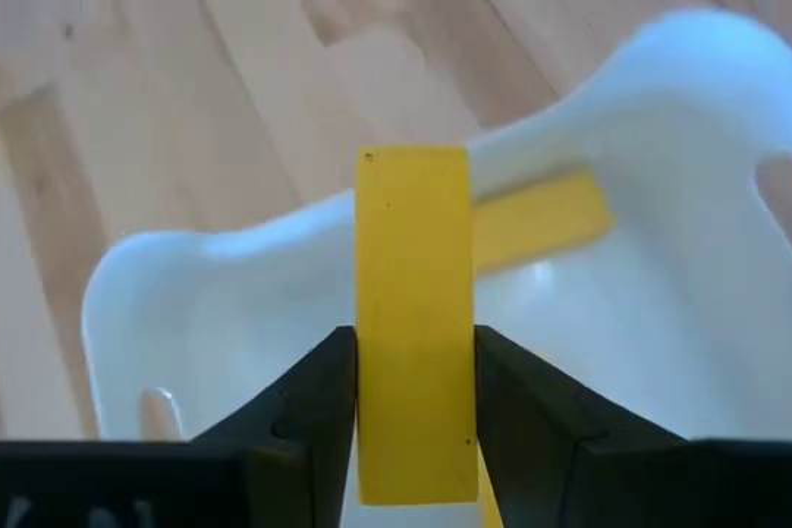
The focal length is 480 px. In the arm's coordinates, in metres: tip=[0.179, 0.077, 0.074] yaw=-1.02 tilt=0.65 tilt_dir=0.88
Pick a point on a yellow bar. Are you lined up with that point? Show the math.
Yellow bar: pixel (414, 314)
Spot straight below the gripper: (410, 347)
Offset right in the image ≈ 0.003 m
Offset up in the image ≈ 0.005 m
Image right, in the arm's axes = (cos(yaw), sin(yaw)) = (cos(-1.02), sin(-1.02)) = (0.523, -0.852)
Image up, in the arm's axes = (-sin(yaw), cos(yaw)) = (0.852, 0.523)
Move = offset right × image right + offset up × image up = 0.003 × (0.523, -0.852) + 0.005 × (0.852, 0.523) = (0.006, 0.000) m
New position = tip + move = (0.179, 0.077) + (0.006, 0.000) = (0.185, 0.077) m
Length of the move = √(0.006² + 0.000²) = 0.006 m
Lined up (within 0.02 m)? 0.006 < 0.02, so yes
